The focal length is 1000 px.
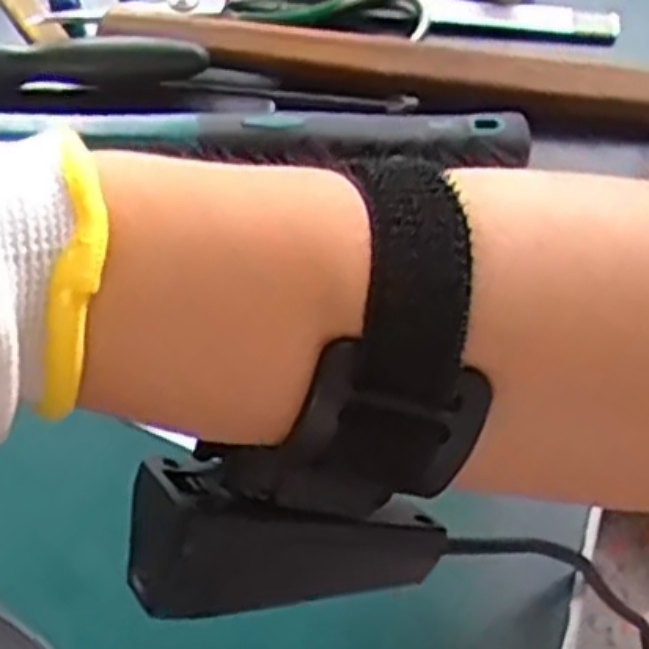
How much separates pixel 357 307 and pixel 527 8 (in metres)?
0.362

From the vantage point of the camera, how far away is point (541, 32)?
498 millimetres

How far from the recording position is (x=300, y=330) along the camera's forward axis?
0.181 m

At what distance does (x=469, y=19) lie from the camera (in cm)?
49.2

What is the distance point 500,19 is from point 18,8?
0.793 feet

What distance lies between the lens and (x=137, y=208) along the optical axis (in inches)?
6.59

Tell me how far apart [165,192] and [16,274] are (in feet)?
0.096

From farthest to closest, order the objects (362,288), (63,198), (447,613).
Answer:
(447,613) → (362,288) → (63,198)

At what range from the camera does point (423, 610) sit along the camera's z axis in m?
0.330

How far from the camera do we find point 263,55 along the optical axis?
45.4 centimetres

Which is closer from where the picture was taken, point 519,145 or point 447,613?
point 447,613

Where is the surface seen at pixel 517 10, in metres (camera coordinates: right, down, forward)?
(0.097, -0.158, 0.497)

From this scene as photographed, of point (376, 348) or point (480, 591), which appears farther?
point (480, 591)

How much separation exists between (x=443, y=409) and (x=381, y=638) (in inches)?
6.13

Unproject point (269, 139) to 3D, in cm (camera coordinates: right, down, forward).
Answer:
(-2.3, -7.7, 40.8)

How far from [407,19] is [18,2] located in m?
0.195

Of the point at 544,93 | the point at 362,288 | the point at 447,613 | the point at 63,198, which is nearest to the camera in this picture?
the point at 63,198

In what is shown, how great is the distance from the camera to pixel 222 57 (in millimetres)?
462

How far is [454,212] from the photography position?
18.8 centimetres

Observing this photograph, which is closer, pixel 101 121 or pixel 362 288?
pixel 362 288

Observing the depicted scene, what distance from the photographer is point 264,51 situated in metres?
0.455

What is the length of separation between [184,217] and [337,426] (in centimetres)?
4.9

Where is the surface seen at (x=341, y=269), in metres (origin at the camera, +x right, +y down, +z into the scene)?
(0.003, -0.010, 0.181)
